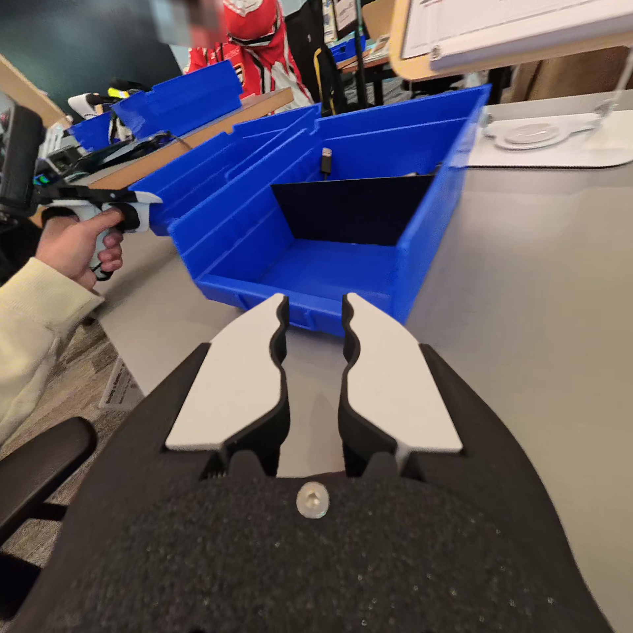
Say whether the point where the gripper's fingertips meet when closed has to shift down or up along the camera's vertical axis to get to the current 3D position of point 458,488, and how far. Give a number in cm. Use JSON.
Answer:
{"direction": "down", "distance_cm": 4.5}

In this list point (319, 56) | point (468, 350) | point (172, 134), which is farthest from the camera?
point (319, 56)

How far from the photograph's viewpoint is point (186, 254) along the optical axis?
25.1 cm

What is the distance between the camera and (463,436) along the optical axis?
2.54 inches

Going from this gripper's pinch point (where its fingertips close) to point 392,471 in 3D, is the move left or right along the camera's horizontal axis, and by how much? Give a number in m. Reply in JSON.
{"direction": "right", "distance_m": 0.017}

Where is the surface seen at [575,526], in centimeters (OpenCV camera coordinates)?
(12.0, 9.7, 12.3)

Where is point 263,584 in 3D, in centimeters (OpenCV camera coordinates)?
(-0.8, 4.0, 4.0)

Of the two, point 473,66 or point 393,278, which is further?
point 473,66

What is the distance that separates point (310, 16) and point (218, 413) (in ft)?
5.745

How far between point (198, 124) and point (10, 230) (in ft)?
5.314

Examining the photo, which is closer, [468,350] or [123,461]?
[123,461]

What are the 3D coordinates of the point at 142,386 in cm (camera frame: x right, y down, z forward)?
(-16.8, 6.8, 25.7)

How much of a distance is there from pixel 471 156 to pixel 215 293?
16.20 inches

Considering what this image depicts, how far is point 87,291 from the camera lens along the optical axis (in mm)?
349

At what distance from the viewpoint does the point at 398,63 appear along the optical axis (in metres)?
0.343

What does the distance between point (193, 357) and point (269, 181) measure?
0.293 metres

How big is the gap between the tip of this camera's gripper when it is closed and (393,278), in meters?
0.046

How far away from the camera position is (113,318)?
1.171ft

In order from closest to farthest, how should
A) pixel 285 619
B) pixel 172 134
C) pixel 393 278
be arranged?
pixel 285 619, pixel 393 278, pixel 172 134

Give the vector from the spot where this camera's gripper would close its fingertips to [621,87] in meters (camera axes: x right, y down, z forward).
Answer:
(0.332, -0.240, 0.145)

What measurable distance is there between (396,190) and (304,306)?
149 mm

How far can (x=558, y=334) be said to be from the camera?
7.27 inches

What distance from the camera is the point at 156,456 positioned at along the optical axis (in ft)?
0.196

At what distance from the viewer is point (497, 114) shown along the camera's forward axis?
1.585ft

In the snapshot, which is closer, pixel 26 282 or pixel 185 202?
pixel 26 282

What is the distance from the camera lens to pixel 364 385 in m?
0.077

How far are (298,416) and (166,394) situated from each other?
0.442ft
